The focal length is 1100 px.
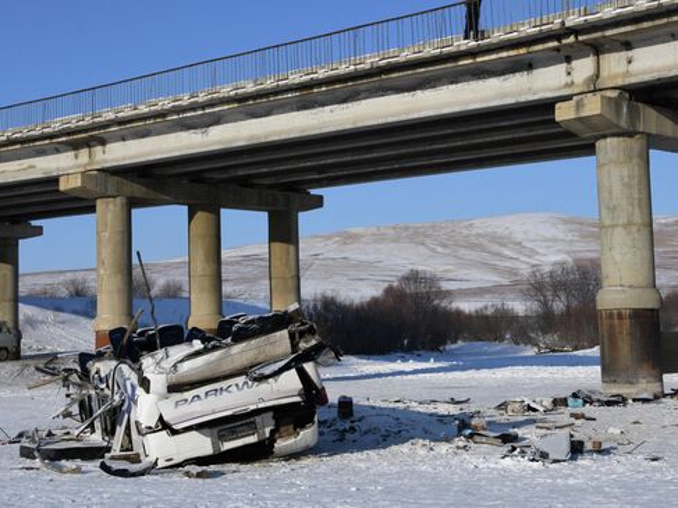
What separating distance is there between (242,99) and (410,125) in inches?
203

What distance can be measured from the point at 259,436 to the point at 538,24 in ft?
47.9

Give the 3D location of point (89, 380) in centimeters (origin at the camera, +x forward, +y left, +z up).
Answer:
(1828, 413, -210)

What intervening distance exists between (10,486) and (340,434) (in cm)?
625

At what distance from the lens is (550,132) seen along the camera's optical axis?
107 feet

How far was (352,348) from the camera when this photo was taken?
64874mm

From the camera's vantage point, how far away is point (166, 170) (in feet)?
129

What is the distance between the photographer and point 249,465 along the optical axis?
15.2 meters

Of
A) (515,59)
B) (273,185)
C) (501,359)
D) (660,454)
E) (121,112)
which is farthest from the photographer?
(501,359)

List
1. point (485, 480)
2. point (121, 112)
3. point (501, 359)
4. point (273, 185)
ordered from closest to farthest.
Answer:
1. point (485, 480)
2. point (121, 112)
3. point (273, 185)
4. point (501, 359)

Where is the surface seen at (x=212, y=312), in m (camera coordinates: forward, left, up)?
(42.28, 4.86, -2.24)

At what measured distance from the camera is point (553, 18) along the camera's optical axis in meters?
25.6

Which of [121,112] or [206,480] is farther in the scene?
[121,112]

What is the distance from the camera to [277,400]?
14.7 meters

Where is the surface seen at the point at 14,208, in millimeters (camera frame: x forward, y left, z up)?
(51885, 15270, 2163)

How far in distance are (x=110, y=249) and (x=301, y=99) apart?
11.3 metres

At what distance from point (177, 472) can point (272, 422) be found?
142 centimetres

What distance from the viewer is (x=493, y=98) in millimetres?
27435

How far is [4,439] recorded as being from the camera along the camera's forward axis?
20035 mm

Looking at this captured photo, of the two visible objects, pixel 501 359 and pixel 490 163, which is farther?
pixel 501 359

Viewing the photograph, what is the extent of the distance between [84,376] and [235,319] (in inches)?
155

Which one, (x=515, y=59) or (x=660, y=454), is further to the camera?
(x=515, y=59)

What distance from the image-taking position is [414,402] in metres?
24.8
